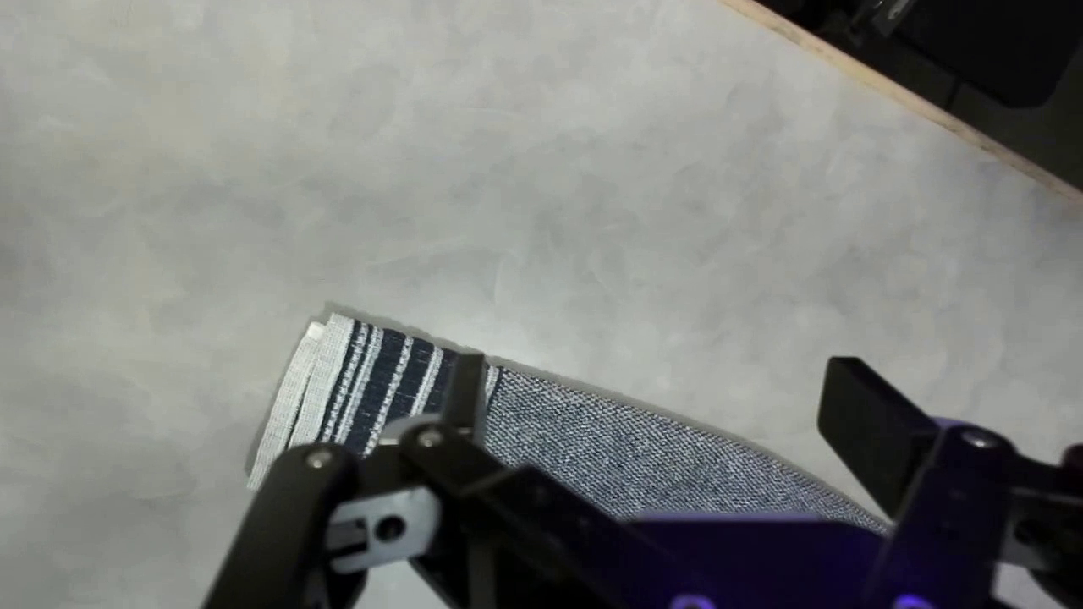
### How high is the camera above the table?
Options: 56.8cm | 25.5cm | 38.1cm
38.1cm

